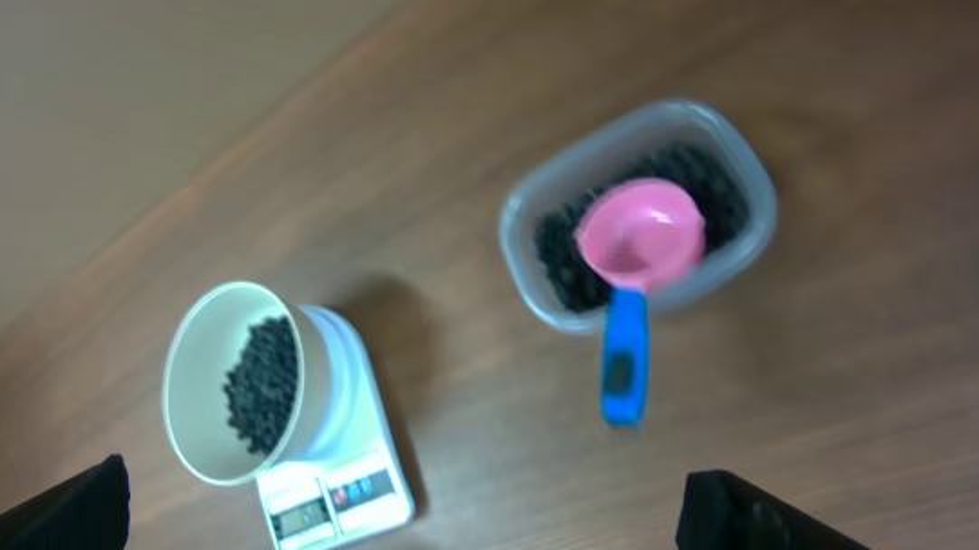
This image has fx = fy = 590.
[request] What's the fingertip-to-target distance if the target is the blue handle at [627, 328], in cm?
[reply] 27.9 cm
[request] Determine if the pink scoop at [639, 236] is positioned left of the end effector. Answer yes or no.
[reply] no
[request] Is the scale at [333, 493] to the gripper's left or to its right?
[reply] left
[request] From where this photo was taken, how far away is the pink scoop at [639, 236], in cm?
[reply] 39.3 cm
